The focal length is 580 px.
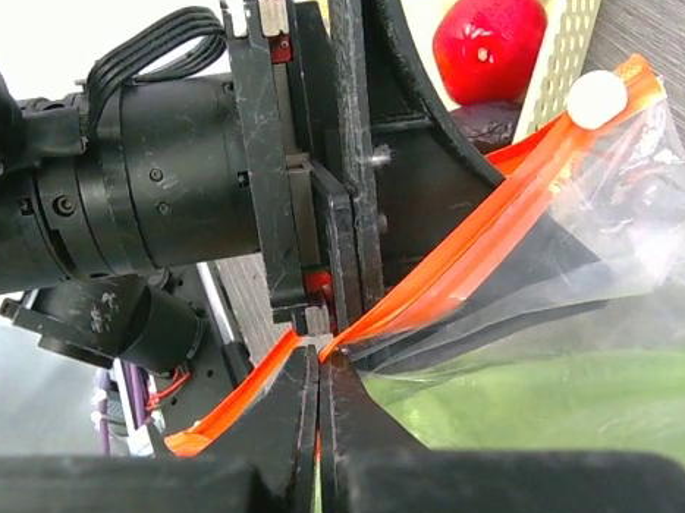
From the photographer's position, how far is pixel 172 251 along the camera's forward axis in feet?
0.545

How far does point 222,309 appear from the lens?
0.464m

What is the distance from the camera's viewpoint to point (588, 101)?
15.0 centimetres

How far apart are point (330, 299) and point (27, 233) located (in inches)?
3.31

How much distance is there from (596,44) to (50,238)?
1.236ft

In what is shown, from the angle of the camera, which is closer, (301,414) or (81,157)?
(301,414)

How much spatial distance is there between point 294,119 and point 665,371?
0.195m

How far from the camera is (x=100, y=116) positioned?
15.4 cm

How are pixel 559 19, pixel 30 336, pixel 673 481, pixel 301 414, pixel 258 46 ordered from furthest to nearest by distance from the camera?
pixel 30 336
pixel 559 19
pixel 258 46
pixel 301 414
pixel 673 481

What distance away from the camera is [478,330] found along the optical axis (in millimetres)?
156

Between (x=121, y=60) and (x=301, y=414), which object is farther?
(x=121, y=60)

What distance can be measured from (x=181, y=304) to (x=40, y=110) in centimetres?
30.6

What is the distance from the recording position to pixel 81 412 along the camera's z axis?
52.5 centimetres

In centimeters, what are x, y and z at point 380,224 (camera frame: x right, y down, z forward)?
(0.9, -0.7, 13.7)

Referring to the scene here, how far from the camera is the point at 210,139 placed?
154 millimetres

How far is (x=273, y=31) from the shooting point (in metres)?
0.134

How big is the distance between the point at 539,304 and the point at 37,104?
5.90 inches

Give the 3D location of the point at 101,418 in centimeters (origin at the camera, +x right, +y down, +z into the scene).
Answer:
(-21.7, 14.6, 50.4)

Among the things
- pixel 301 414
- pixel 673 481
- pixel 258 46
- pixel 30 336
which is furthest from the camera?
pixel 30 336

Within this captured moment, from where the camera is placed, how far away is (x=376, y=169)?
0.466ft

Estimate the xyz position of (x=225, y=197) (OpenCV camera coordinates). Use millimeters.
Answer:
(-32, -16, 157)

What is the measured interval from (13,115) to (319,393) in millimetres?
106
